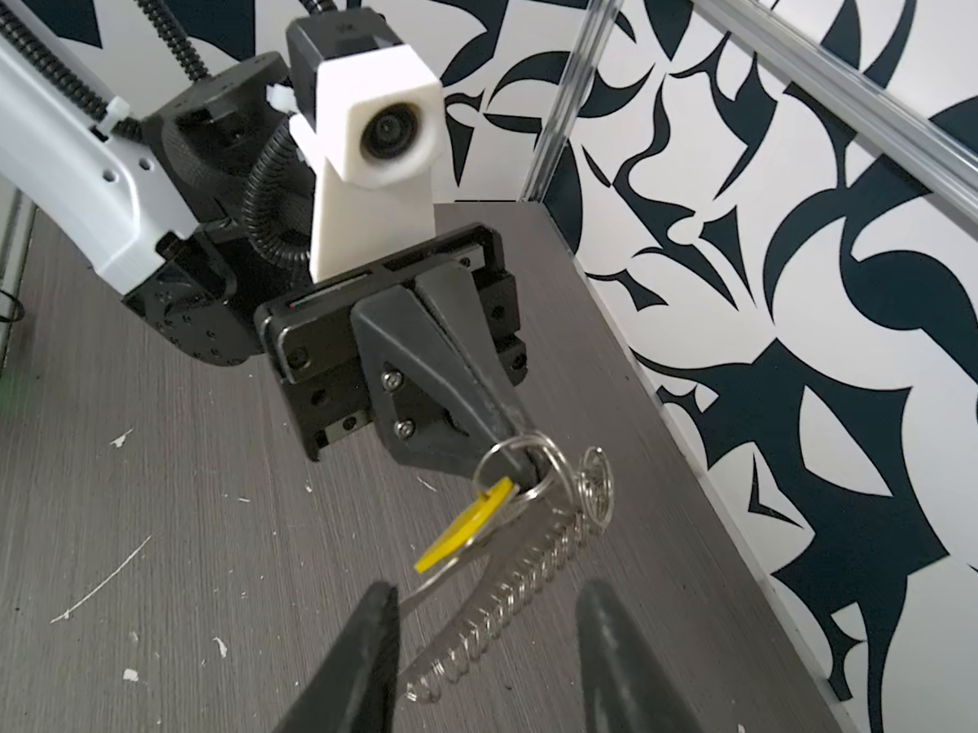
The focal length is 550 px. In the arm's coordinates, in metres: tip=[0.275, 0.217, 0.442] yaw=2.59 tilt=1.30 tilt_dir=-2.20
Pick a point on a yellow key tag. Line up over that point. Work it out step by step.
Yellow key tag: at (471, 520)
Going straight down, the gripper lands: below the picture
Offset right in the picture ≈ 0.010 m
Offset up in the picture ≈ 0.038 m
Picture right, in the arm's axes = (cos(yaw), sin(yaw)) = (cos(2.59), sin(2.59)) = (-0.852, 0.524)
Picture up, in the arm's axes = (-sin(yaw), cos(yaw)) = (-0.524, -0.852)
Move = offset right × picture right + offset up × picture up = 0.010 × (-0.852, 0.524) + 0.038 × (-0.524, -0.852) = (-0.028, -0.027) m
Target = tip + move = (0.275, 0.217) + (-0.028, -0.027) = (0.247, 0.190) m
Length of the move = √((-0.028)² + (-0.027)²) = 0.039 m
Lined up before moving (within 0.02 m)? 0.039 ≥ 0.02, so no
